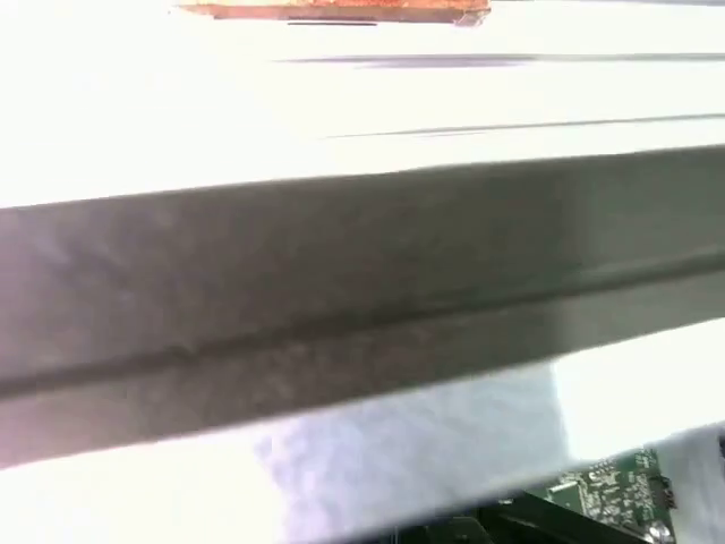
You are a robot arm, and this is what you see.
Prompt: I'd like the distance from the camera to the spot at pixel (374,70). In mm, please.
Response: 215 mm.

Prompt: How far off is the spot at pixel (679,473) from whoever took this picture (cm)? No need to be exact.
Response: 22 cm.

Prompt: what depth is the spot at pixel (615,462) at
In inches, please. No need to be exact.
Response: 8 in.

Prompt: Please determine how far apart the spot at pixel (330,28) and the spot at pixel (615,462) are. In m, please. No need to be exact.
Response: 0.24 m.

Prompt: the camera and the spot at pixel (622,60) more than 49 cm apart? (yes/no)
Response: No.

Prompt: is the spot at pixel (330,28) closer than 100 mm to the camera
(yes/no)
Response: No.

